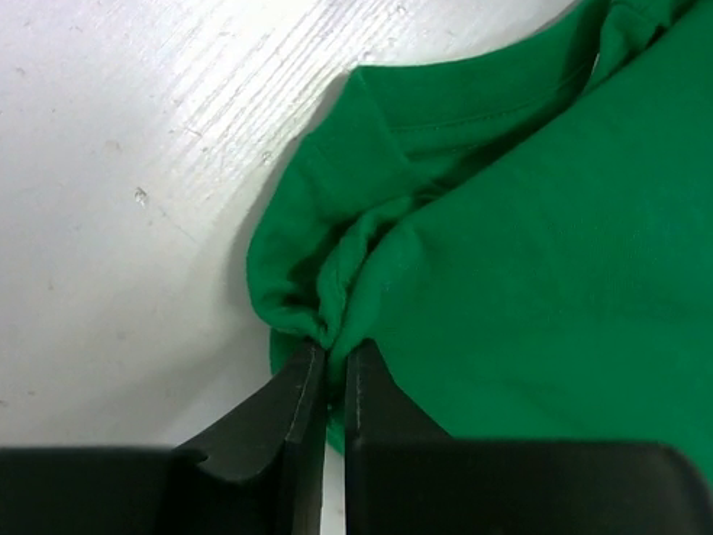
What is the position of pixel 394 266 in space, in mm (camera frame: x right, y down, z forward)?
(11, 0, 159)

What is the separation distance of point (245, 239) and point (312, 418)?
2.62 inches

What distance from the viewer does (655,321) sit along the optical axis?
0.19 meters

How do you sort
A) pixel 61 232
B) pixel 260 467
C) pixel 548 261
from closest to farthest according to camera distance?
pixel 260 467, pixel 61 232, pixel 548 261

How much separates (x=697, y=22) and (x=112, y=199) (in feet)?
0.59

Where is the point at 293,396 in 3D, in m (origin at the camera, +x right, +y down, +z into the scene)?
(-0.011, 0.023, 0.102)

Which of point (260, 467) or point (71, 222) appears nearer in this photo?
point (260, 467)

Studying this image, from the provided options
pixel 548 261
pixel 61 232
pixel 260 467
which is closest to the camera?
pixel 260 467

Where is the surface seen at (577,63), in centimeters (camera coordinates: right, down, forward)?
(6.8, -6.2, 17.5)

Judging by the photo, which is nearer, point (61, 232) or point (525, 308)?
point (61, 232)

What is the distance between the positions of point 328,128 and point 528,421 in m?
0.11

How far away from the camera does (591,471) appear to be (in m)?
0.03

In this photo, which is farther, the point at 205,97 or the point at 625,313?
the point at 625,313

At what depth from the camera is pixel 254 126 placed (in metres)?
0.15

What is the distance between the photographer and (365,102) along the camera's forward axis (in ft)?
0.51

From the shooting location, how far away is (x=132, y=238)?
14.8 centimetres

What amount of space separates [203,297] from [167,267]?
0.042 ft

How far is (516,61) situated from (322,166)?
6.6cm

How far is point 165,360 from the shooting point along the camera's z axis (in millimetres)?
157

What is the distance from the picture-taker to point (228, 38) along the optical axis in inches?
5.76

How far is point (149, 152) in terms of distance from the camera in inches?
5.73

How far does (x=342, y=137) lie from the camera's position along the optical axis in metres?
0.16
